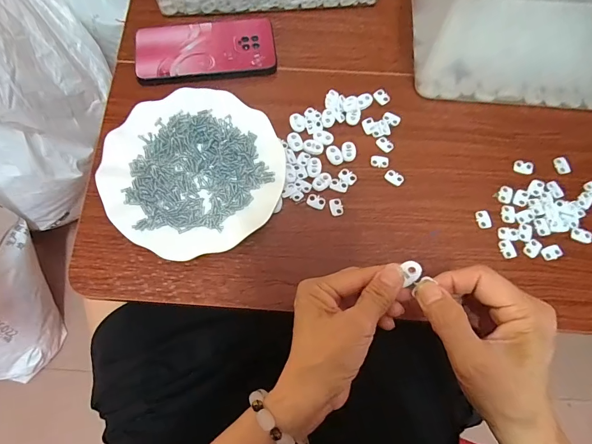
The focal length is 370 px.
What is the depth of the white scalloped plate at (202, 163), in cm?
38.3
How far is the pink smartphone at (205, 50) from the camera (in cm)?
43.7
